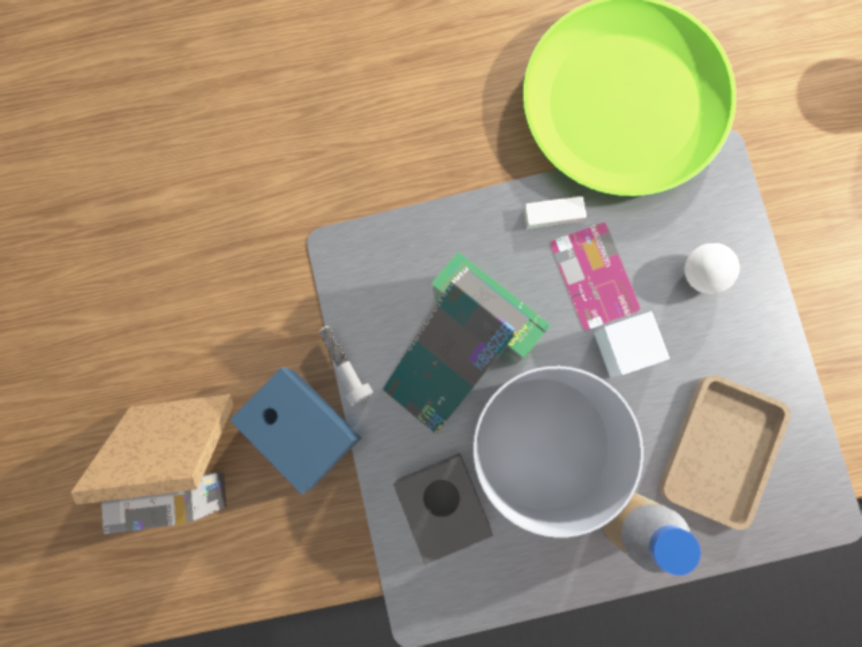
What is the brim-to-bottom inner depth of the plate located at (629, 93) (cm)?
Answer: 1.8
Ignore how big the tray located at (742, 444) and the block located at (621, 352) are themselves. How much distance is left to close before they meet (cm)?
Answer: 4.0
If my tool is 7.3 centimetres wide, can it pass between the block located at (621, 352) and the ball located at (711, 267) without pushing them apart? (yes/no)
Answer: No
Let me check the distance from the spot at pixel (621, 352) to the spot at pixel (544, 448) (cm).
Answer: 10.6
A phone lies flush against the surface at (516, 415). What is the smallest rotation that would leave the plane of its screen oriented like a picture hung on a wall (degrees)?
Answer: 90
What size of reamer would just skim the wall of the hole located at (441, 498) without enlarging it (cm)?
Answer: 2.9
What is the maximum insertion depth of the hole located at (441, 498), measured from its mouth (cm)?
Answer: 3.0
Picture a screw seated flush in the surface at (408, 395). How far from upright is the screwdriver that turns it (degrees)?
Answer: 48
